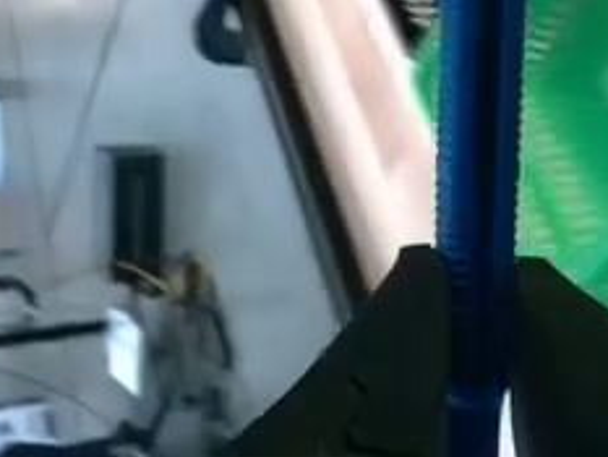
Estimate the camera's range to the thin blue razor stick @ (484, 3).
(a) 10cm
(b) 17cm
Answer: a
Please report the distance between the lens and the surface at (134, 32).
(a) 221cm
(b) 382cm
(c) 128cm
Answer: b
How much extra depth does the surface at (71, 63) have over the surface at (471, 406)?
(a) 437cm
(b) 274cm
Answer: a
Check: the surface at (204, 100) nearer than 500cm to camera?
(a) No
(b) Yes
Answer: b
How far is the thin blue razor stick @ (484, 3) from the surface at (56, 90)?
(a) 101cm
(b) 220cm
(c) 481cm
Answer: c
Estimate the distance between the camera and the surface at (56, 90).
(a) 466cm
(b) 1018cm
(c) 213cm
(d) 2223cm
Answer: a
